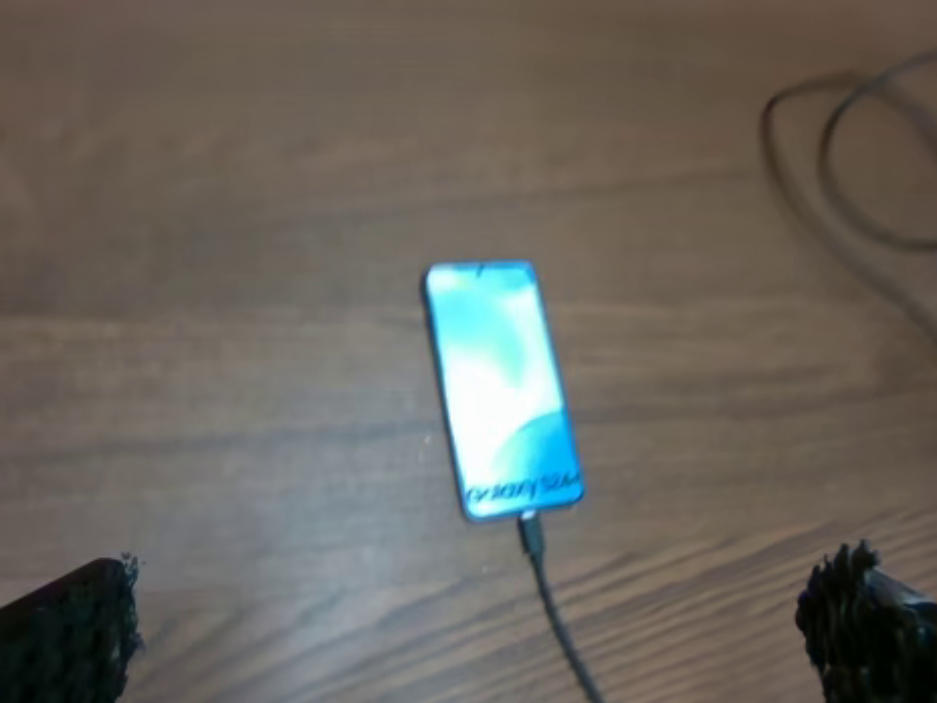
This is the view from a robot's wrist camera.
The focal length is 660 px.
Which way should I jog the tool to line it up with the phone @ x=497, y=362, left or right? Right!
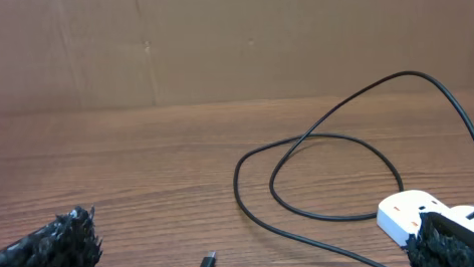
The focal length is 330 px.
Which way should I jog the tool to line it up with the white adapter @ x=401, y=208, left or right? Right!
